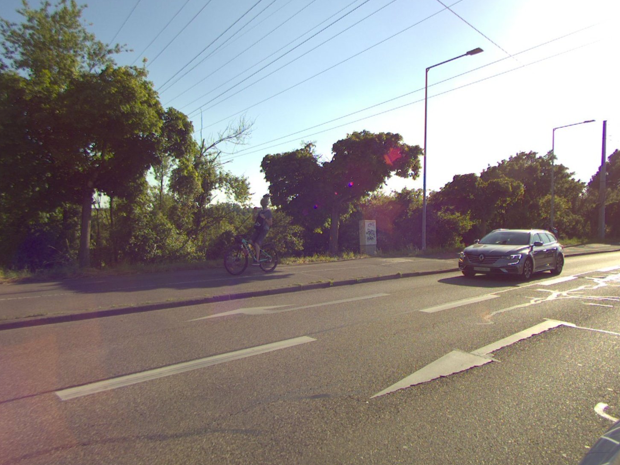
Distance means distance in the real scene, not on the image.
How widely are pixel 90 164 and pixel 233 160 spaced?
617cm

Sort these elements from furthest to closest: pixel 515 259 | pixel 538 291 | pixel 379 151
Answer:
1. pixel 379 151
2. pixel 515 259
3. pixel 538 291

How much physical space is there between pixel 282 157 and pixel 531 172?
31.6 meters

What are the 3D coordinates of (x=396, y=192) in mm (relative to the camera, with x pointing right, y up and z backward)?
(5105, 2288, -25584)

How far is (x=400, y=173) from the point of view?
17.6 metres

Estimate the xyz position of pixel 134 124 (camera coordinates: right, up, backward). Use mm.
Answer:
(-3802, 2245, -8846)

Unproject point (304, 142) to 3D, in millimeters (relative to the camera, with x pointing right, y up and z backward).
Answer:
(-225, 3131, -15338)

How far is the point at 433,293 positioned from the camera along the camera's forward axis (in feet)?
31.6

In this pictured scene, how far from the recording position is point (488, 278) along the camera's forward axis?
484 inches

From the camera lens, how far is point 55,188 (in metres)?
10.3

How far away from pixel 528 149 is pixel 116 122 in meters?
46.8

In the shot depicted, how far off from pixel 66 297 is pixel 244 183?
12111 millimetres

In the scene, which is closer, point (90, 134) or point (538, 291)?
point (90, 134)

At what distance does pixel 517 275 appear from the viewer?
13.1m

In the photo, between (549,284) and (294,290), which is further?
(549,284)

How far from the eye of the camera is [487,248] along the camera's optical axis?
1290cm

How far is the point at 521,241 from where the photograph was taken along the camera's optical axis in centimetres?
1306

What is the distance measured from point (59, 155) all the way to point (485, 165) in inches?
1663

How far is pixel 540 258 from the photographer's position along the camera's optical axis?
13.2 m

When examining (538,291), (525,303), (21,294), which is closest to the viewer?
(21,294)

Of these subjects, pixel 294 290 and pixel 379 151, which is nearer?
pixel 294 290

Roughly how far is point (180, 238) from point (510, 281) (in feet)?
35.8

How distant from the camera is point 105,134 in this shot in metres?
8.76
